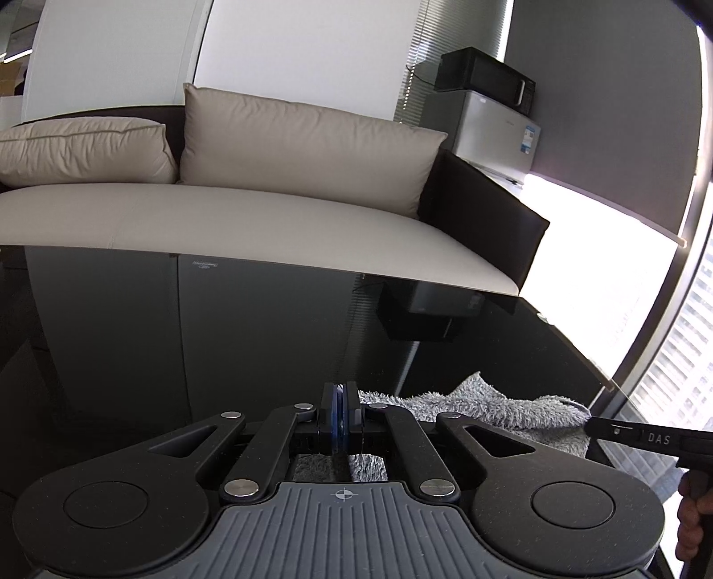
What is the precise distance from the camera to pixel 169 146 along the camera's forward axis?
102.4 centimetres

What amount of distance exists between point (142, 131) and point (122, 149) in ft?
0.299

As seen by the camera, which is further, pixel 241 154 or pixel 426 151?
pixel 426 151

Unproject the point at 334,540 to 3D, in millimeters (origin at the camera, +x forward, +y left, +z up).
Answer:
(47, 1, -38)

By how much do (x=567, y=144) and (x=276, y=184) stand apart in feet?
4.328

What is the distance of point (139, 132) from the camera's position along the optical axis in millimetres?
792

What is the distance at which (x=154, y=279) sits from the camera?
379 millimetres

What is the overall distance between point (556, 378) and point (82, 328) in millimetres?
562

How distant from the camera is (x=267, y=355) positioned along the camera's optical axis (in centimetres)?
30.4

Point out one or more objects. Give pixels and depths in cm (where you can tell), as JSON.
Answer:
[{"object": "black glass table", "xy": [248, 338]}, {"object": "grey fluffy towel", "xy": [503, 410]}, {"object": "microwave", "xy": [490, 79], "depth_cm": 122.6}]

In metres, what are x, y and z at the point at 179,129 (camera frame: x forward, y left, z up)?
(1.012, 0.608, 0.692)

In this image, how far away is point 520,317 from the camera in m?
0.507

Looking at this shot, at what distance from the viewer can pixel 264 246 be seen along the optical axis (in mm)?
646

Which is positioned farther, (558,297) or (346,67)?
(558,297)

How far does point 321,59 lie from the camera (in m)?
1.120

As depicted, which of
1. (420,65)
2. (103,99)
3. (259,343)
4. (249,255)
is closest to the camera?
(259,343)

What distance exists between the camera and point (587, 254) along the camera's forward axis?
1.119 m

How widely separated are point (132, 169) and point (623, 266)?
181.1 centimetres
